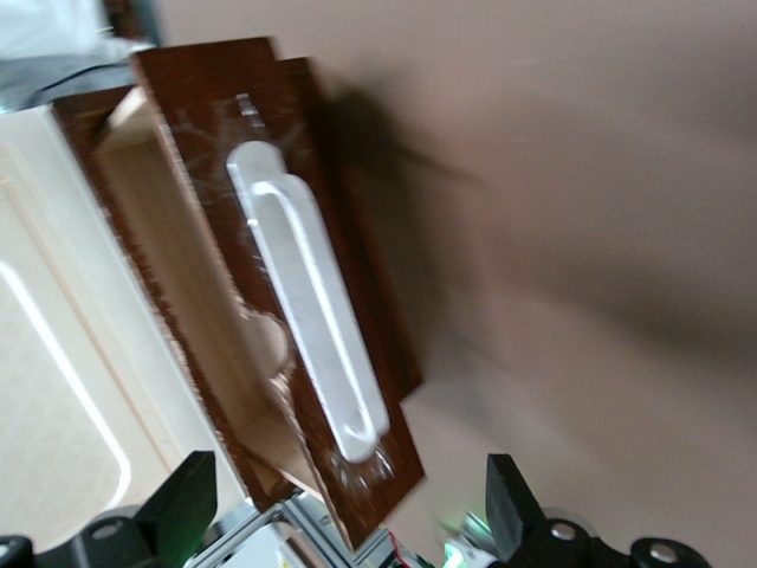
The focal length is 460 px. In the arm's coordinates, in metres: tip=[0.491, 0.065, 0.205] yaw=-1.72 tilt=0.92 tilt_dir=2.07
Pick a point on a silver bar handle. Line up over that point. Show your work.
Silver bar handle: at (311, 315)
Going straight down, the gripper lands at: (613, 221)
Error right in the picture ≈ -0.093 m
Error up in the picture ≈ -0.033 m
Picture right, in the arm's axes = (cos(yaw), sin(yaw)) = (cos(-1.72), sin(-1.72)) = (-0.149, -0.989)
Picture up, in the arm's axes = (-sin(yaw), cos(yaw)) = (0.989, -0.149)
Move = error right × picture right + error up × picture up = -0.093 × (-0.149, -0.989) + (-0.033) × (0.989, -0.149) = (-0.019, 0.097) m
New position = tip + move = (0.491, 0.065) + (-0.019, 0.097) = (0.472, 0.162) m
Length of the move = √((-0.019)² + 0.097²) = 0.099 m
Lined up before moving (within 0.02 m)? 0.099 ≥ 0.02, so no
